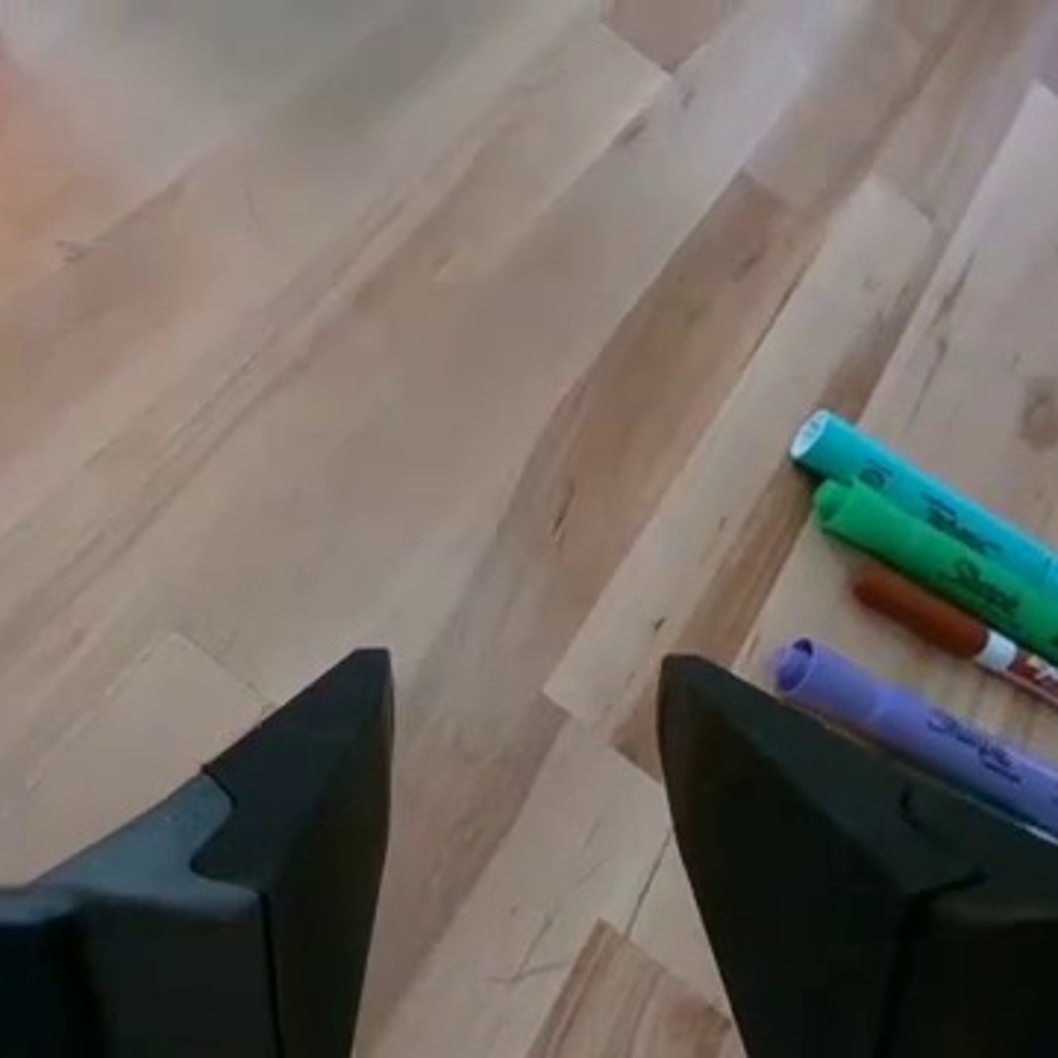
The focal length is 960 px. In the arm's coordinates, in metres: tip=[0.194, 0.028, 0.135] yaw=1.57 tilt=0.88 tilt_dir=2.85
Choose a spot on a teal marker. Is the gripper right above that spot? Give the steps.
Teal marker: at (833, 445)
Where the gripper would land: (310, 874)
Offset right in the picture ≈ 0.159 m
Offset up in the picture ≈ 0.138 m
Picture right, in the arm's axes = (cos(yaw), sin(yaw)) = (cos(1.57), sin(1.57)) = (0.001, 1.000)
Picture up, in the arm's axes = (-sin(yaw), cos(yaw)) = (-1.000, 0.001)
Move = offset right × picture right + offset up × picture up = 0.159 × (0.001, 1.000) + 0.138 × (-1.000, 0.001) = (-0.138, 0.159) m
Goal = tip + move = (0.194, 0.028) + (-0.138, 0.159) = (0.056, 0.187) m
Length of the move = √((-0.138)² + 0.159²) = 0.211 m
Lined up (within 0.02 m)? 0.211 ≥ 0.02, so no
